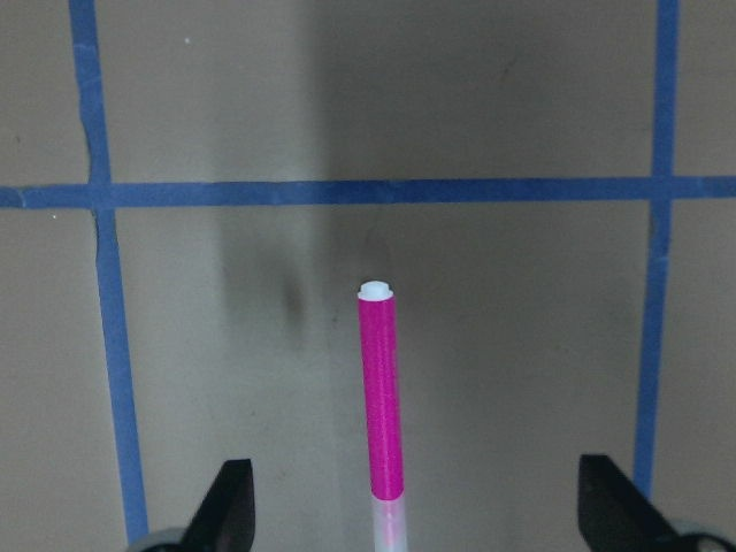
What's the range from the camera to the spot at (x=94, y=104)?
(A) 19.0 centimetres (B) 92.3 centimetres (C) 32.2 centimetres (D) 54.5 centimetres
(A) 19.0 centimetres
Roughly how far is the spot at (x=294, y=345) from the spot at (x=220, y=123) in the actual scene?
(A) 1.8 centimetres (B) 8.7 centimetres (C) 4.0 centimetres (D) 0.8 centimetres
(B) 8.7 centimetres
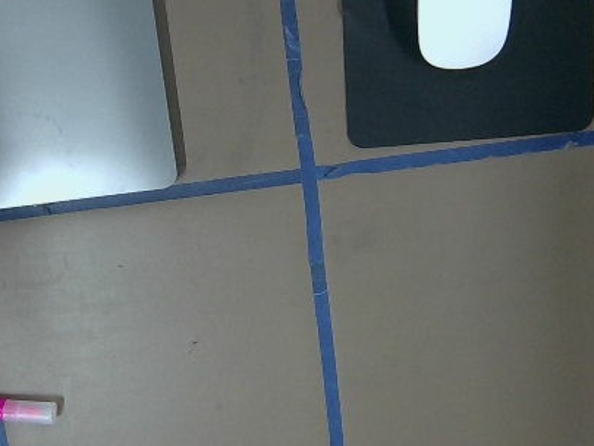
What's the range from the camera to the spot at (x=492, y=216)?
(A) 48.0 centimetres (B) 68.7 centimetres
(A) 48.0 centimetres
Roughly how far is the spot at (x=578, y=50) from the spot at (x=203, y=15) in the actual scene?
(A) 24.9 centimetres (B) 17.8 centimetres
(A) 24.9 centimetres
